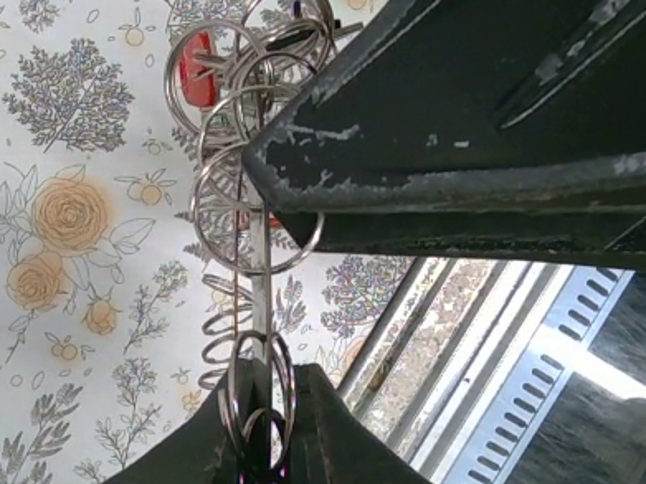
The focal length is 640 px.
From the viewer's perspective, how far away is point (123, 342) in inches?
13.69

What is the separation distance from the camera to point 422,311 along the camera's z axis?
0.391m

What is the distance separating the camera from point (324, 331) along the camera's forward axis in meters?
0.376

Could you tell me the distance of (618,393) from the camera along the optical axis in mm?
429

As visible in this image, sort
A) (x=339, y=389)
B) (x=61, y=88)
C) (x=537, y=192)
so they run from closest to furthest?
(x=537, y=192), (x=61, y=88), (x=339, y=389)

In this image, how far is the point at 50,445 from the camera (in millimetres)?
343

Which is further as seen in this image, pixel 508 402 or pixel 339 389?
pixel 508 402

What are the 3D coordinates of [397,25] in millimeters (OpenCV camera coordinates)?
(10, -31, 95)

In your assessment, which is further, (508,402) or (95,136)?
(508,402)

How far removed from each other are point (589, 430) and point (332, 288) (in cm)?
20.4

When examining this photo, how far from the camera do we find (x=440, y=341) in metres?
0.395

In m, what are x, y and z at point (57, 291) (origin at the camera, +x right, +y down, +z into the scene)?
(-0.143, 0.027, 0.336)

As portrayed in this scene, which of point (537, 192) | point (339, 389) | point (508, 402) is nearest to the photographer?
point (537, 192)

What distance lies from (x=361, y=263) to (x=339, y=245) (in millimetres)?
270

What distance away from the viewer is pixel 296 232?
0.107 metres

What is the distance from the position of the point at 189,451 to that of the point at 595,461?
1.368 ft

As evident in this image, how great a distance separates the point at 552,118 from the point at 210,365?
0.303 meters

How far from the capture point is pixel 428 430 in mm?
399

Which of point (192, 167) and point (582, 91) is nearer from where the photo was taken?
point (582, 91)

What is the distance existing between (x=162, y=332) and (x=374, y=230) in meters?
0.272

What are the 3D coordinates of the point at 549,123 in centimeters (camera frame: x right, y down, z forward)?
(2.9, -1.5, 8.7)

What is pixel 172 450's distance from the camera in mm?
86

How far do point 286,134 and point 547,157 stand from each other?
3.6 centimetres
